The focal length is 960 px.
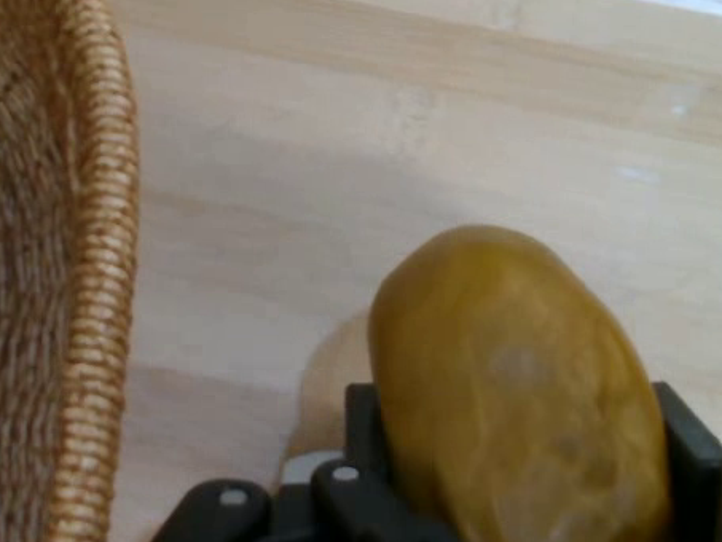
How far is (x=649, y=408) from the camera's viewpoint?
161 millimetres

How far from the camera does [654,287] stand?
267 mm

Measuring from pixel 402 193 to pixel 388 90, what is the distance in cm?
3.4

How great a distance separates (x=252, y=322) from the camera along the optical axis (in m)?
0.255

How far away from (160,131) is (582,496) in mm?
173

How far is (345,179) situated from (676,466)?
14.1cm

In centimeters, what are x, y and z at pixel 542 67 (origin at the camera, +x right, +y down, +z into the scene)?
(5.4, -6.1, 29.1)

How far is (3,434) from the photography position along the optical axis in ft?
0.746

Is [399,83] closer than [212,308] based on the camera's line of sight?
No

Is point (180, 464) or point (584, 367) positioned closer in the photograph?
point (584, 367)

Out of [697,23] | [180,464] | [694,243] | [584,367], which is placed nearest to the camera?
[584,367]

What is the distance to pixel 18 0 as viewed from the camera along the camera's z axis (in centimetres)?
22.6

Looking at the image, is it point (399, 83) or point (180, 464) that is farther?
point (399, 83)

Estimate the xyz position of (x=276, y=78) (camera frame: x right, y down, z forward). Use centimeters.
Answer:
(-2.5, -5.7, 28.2)

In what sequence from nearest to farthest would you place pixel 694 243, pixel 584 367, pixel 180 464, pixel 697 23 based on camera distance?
pixel 584 367 < pixel 180 464 < pixel 694 243 < pixel 697 23

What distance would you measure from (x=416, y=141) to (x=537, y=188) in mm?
37

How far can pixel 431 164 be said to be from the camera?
10.87 inches

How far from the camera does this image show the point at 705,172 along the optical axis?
11.07 inches

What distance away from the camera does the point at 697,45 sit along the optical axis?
0.298 metres

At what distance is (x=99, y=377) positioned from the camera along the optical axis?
16.8 centimetres

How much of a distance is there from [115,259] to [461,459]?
0.242ft

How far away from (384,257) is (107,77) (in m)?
0.101

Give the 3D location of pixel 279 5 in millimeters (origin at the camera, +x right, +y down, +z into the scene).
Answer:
(-25, -81, 292)
